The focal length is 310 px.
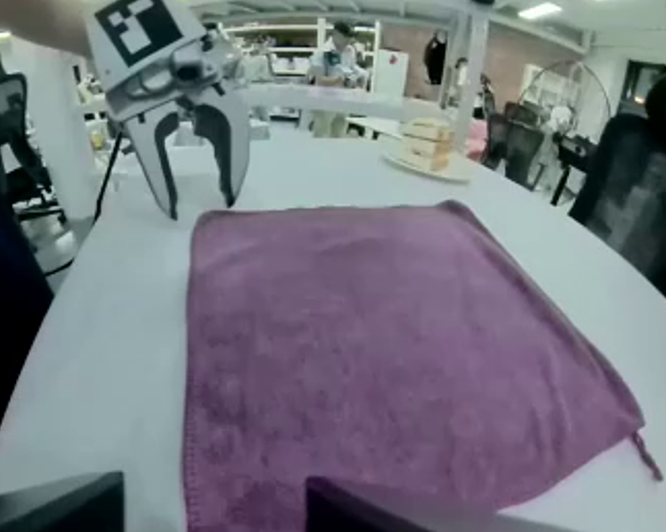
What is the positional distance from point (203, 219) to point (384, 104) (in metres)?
1.22

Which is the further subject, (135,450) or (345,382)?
(345,382)

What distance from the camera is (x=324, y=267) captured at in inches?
9.56

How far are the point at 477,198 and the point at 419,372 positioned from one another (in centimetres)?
35.0

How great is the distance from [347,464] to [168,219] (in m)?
0.27

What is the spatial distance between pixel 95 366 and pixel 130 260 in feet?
0.36

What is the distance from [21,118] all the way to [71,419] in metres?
2.08

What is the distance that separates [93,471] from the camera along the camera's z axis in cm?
8.5

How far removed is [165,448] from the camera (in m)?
0.10

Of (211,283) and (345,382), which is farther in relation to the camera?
(211,283)

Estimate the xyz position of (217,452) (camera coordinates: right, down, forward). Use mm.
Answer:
(-45, 80, 111)

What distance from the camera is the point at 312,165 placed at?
1.521ft

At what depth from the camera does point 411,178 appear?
47.4 cm

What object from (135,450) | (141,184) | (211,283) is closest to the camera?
(135,450)

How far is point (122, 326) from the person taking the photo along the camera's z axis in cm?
15.6

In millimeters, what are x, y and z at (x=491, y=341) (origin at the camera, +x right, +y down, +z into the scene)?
(106, 45, 207)

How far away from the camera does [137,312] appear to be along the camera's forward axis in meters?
0.17

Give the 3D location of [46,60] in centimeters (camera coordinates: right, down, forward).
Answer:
(-136.6, -122.0, 106.8)

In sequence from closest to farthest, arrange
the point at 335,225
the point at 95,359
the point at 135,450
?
the point at 135,450 < the point at 95,359 < the point at 335,225

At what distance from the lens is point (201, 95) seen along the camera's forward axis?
245mm

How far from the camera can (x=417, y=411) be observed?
0.15m

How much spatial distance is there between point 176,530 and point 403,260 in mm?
241
